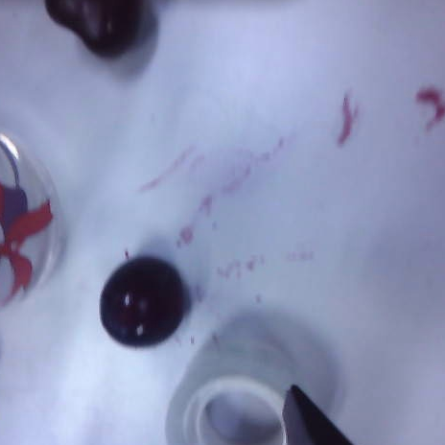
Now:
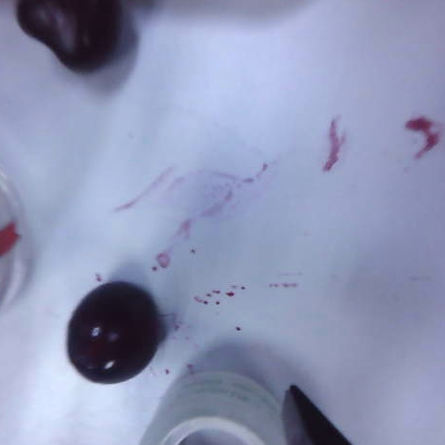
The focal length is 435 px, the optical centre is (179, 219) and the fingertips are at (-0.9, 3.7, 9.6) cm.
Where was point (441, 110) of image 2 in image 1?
out of view
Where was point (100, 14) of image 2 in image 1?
[122, 2]
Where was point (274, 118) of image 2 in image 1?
[288, 96]
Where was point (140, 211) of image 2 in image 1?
[163, 189]
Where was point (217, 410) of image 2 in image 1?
[240, 370]
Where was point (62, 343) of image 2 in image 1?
[98, 313]
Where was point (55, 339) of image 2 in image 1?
[89, 310]
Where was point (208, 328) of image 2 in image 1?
[230, 299]
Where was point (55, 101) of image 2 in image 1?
[81, 86]
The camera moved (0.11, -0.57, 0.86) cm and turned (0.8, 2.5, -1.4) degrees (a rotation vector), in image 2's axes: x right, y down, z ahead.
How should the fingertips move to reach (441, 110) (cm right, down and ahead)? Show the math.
Match in image 1: out of view, so can't triangulate
Depth by eye ≈ 12.3 cm
Right of the camera = (x - centre x) · depth / focal length = (441 - 179) · 12.3 / 435 = 7.4 cm
Down from the camera = (y - centre y) · depth / focal length = (110 - 219) · 12.3 / 435 = -3.1 cm
Offset = (right, down, depth) - fingertips = (7.4, -3.1, 12.3) - (-0.9, 3.7, 9.6) = (8.3, -6.8, 2.7) cm
Between the fingers? no
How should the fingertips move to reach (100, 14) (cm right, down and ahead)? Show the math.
Match in image 1: (122, 2)
Lens distortion: small
With the camera's turn undone = (122, 2) rotated by (-0.8, -2.5, 1.4) degrees = (108, 7)
Parallax in x = 108 - 100 = 8 px, too small to triangulate
Depth by eye ≈ 12.1 cm
Right of the camera = (x - centre x) · depth / focal length = (100 - 179) · 12.1 / 435 = -2.2 cm
Down from the camera = (y - centre y) · depth / focal length = (14 - 219) · 12.1 / 435 = -5.7 cm
Offset = (right, down, depth) - fingertips = (-2.2, -5.7, 12.1) - (-0.9, 3.7, 9.6) = (-1.3, -9.4, 2.5) cm
Between the fingers? no
